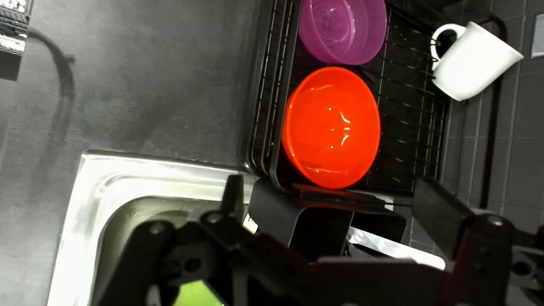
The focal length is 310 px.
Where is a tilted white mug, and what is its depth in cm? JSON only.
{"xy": [476, 61], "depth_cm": 46.5}
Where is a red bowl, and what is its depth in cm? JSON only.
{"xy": [332, 127], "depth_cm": 40.3}
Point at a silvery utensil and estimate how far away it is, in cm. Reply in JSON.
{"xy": [395, 247], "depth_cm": 34.0}
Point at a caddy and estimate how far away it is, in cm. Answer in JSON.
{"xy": [276, 213], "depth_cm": 30.2}
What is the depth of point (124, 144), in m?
0.333
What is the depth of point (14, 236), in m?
0.288
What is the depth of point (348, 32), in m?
0.419
